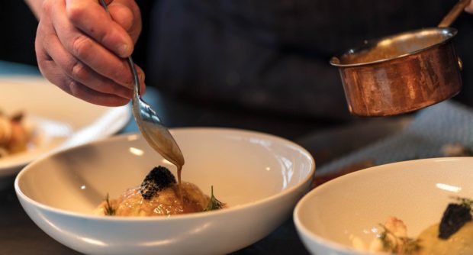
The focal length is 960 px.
How much distance separates the camera from the bowl rim at pixel (177, 216)? In cm, please. Roughly is fine. Tell me briefly.
=> Close to 63 cm.
Which would the camera see as farther away: the spot at pixel (399, 88) or the spot at pixel (239, 188)? Answer in a sentence.
=> The spot at pixel (239, 188) is further.
How far away does the food portion at pixel (160, 198) sit from the point where this was shot? In cm, please. Roughly is fine. Tell me briefly.
=> Approximately 73 cm.
